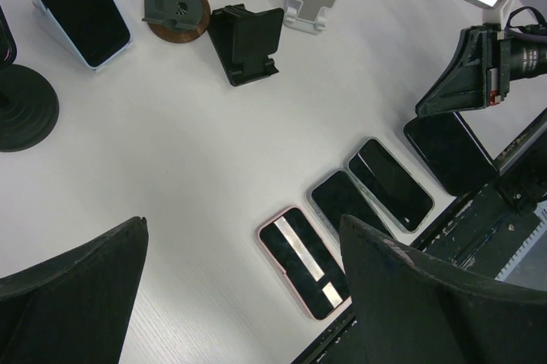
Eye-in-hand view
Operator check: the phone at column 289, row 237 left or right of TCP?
right
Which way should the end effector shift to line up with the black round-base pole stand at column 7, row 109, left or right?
left
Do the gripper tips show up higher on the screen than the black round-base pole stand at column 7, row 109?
no
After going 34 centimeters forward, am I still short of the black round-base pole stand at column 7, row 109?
no
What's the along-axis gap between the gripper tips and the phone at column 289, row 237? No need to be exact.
about 15 centimeters
